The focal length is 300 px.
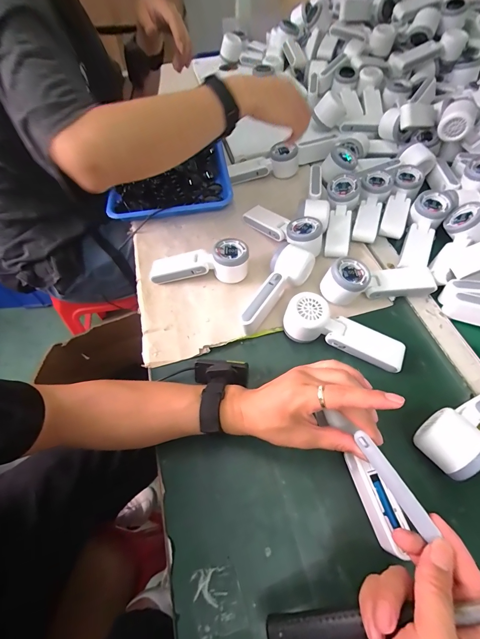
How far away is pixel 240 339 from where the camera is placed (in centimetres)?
44.3

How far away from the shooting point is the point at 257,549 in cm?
30.9

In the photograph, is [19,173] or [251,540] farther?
[19,173]

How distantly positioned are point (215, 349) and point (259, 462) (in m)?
0.16

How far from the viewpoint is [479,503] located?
32.3 centimetres

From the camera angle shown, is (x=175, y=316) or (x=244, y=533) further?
(x=175, y=316)

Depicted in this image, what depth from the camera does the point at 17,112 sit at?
39.0 cm

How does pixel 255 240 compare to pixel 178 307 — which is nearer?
pixel 178 307

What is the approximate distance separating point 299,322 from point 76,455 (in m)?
0.44

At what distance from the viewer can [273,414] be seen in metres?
0.29

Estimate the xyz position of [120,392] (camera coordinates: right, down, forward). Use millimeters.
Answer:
(-144, 87, 357)

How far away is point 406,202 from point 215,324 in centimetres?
43.7

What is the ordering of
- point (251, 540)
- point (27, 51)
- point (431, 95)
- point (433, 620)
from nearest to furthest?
point (433, 620)
point (251, 540)
point (27, 51)
point (431, 95)

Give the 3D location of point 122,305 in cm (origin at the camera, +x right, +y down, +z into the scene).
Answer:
(-37.2, -4.5, 94.5)

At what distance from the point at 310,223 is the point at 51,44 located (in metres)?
0.44

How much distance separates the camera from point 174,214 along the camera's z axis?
611 mm

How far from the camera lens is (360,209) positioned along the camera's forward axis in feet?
1.86

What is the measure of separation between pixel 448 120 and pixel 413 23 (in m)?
0.41

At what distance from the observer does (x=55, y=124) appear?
359 millimetres

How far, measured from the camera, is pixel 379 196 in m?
0.57

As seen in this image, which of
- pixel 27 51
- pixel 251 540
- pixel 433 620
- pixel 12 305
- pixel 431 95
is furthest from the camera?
pixel 12 305

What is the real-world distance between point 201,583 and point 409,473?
0.25 meters

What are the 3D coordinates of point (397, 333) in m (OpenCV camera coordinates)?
(0.230, 0.020, 0.434)
